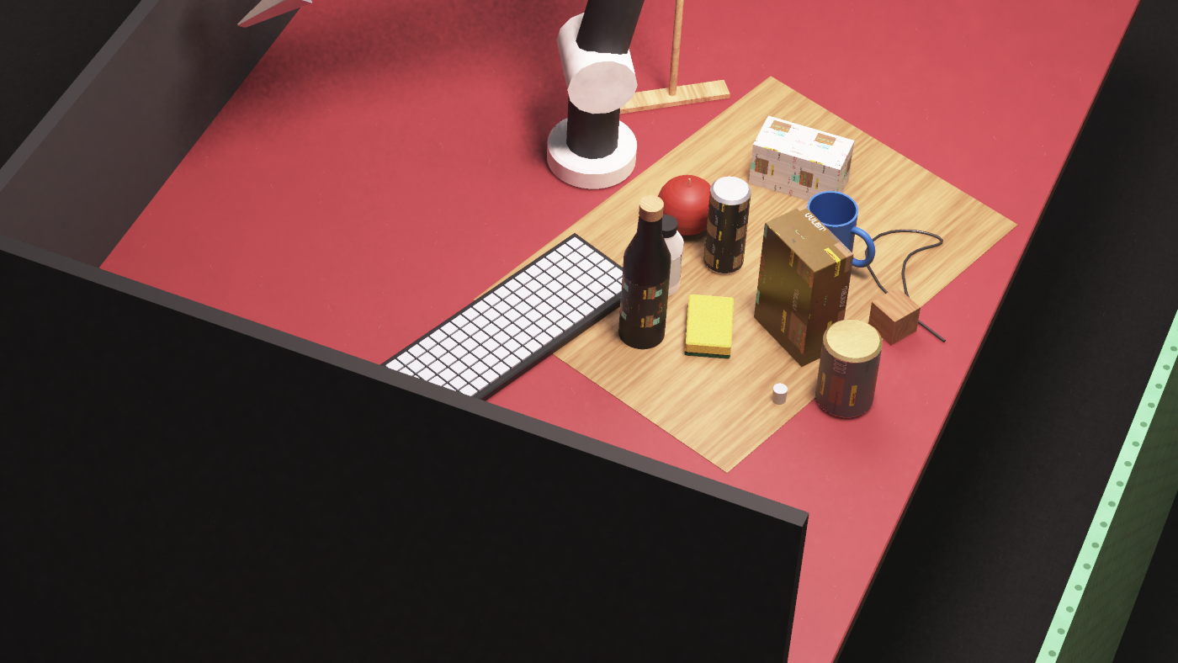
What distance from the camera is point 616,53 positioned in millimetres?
3888

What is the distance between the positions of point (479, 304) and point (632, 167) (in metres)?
0.340

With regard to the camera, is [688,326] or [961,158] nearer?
[688,326]

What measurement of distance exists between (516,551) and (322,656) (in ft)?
1.269

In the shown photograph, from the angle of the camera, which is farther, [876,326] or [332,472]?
[876,326]

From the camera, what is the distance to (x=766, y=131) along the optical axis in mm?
4011

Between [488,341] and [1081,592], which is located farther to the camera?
[488,341]

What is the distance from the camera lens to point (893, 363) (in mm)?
3826

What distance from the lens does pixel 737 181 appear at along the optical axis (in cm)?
385.3

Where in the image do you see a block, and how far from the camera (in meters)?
(894,315), 3.822 meters

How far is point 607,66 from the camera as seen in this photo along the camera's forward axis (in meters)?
3.881

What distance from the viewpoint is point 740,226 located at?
12.672ft

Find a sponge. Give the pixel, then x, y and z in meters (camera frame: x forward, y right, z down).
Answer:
(709,326), at (3.823, 0.155, -0.006)

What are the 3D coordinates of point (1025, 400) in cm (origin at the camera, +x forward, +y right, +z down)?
(487.8, 71.5, 11.2)

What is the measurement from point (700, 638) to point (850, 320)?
0.746 m

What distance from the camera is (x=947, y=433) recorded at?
189.74 inches

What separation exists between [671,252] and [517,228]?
0.245 meters

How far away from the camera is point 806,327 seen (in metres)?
3.761

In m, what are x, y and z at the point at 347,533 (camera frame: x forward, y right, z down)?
(3.213, -0.260, 0.217)
